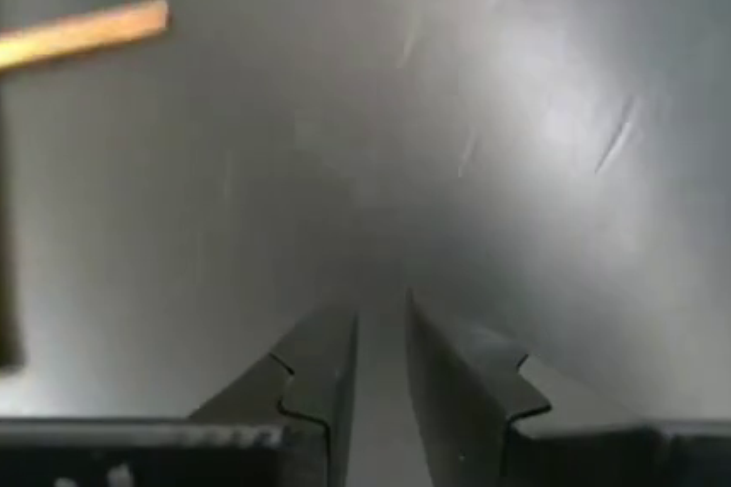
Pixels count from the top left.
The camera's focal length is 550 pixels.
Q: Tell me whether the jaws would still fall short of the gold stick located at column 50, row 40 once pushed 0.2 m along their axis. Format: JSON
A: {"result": false}
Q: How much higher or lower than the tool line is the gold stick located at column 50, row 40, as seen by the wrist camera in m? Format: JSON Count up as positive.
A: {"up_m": 0.044}
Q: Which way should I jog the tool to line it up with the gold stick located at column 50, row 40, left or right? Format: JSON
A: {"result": "left"}
